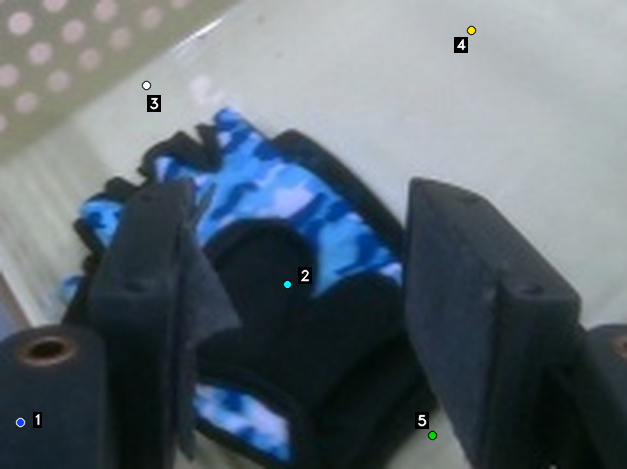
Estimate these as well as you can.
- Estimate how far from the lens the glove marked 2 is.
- 8.2 inches
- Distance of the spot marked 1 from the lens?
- 2.3 inches
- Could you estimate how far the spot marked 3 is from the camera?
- 11.0 inches
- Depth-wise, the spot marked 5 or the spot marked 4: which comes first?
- the spot marked 5
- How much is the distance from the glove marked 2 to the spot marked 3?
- 4.8 inches
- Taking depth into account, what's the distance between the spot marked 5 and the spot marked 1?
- 6.3 inches
